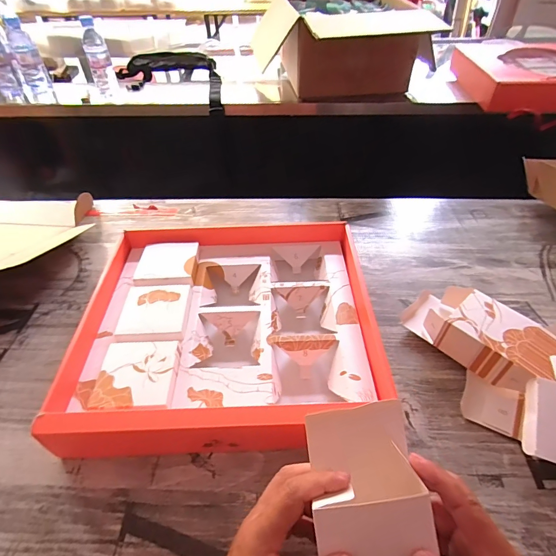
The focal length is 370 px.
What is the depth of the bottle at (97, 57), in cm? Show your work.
Opposite edges: (84, 15), (111, 98)
Actual size ≈ 22.8 cm
Apparent size = √((111 - 84)² + (98 - 15)²) = 87 px
Depth = focal length × actual size / apparent size = 370 × 22.8 / 87 = 97.0 cm
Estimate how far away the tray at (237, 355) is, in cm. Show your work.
Opposite edges: (37, 414), (397, 397)
Actual size ≈ 49.6 cm
Apparent size = √((397 - 37)² + (414 - 397)²) = 360 px
Depth = focal length × actual size / apparent size = 370 × 49.6 / 360 = 51.0 cm
